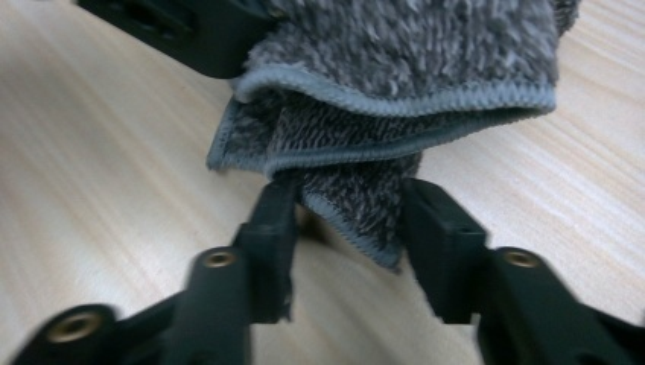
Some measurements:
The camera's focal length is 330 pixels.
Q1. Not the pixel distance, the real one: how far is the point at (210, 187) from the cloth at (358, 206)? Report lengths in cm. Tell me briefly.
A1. Taking depth into account, the point at (210, 187) and the cloth at (358, 206) are 5.5 cm apart.

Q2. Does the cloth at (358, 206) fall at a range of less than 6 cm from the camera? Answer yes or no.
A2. No.

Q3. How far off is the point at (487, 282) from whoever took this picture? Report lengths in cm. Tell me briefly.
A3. The camera is separated from the point at (487, 282) by 6.6 cm.

